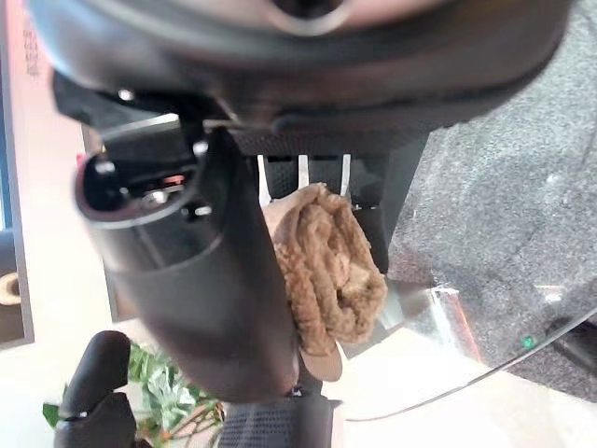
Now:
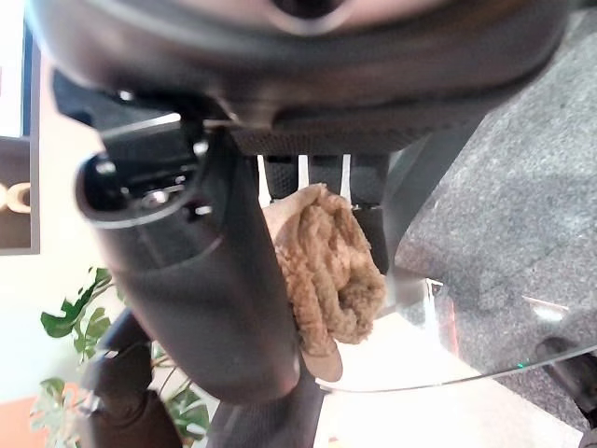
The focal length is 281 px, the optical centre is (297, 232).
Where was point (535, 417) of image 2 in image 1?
[567, 405]
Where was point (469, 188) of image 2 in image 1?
[440, 192]
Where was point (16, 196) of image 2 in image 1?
[4, 288]
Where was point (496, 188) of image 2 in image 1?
[465, 187]
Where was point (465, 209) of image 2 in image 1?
[441, 212]
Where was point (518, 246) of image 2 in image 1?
[500, 237]
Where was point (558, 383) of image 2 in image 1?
[577, 363]
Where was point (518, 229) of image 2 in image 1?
[495, 220]
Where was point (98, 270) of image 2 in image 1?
hidden
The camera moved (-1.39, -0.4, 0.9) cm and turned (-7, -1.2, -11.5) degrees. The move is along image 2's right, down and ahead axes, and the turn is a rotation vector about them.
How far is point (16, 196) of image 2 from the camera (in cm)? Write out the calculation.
Same point in image 1: (4, 288)
Lens distortion: small
With the camera's turn undone = (4, 288) rotated by (7, 1.2, 11.5) degrees = (15, 195)
Shift in x = 15 - 16 = -1 px, too small to triangulate
Depth by eye: about 117.7 cm
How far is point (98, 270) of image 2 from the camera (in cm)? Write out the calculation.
Same point in image 1: hidden, so can't triangulate
Depth by eye: about 111.5 cm
